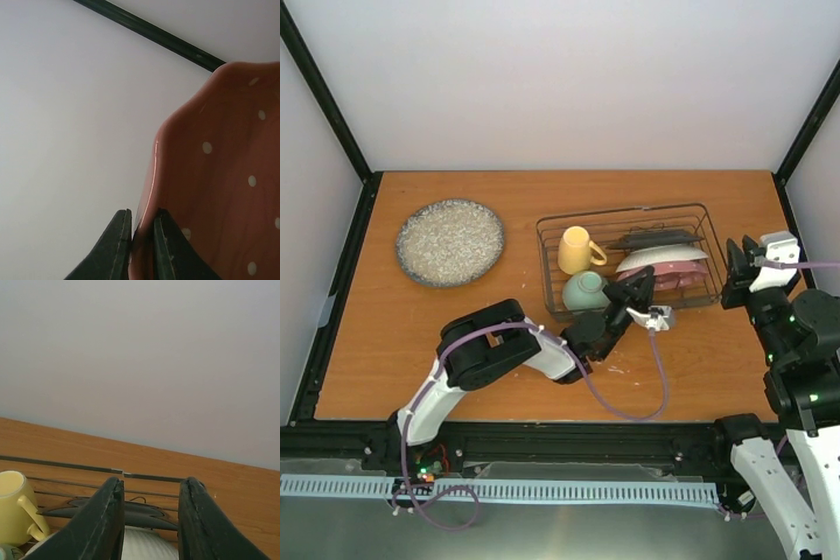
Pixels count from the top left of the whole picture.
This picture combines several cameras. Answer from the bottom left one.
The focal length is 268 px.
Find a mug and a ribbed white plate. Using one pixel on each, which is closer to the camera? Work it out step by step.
Mug: at (7, 505), depth ≈ 38.3 cm
Ribbed white plate: at (150, 547), depth ≈ 28.4 cm
Comparison: 28.4 < 38.3
Closer to the camera: ribbed white plate
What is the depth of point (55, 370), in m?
0.69
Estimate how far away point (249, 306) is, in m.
0.54
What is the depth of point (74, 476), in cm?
60.1
